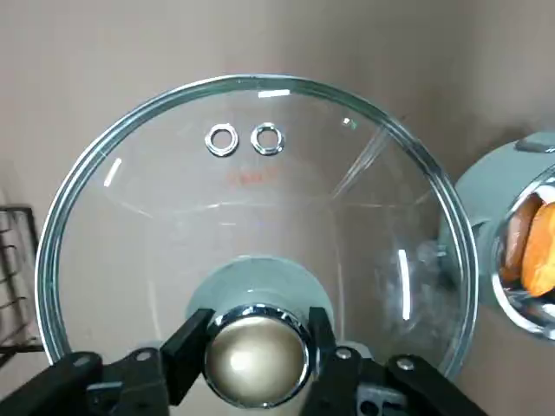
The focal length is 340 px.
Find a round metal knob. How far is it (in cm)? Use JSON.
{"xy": [257, 357], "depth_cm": 12.9}
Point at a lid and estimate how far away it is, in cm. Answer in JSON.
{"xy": [272, 172], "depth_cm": 21.6}
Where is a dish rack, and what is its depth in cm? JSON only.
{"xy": [20, 338], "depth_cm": 52.4}
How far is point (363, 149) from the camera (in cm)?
20.1
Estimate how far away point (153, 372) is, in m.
0.093
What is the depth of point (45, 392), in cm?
8.6
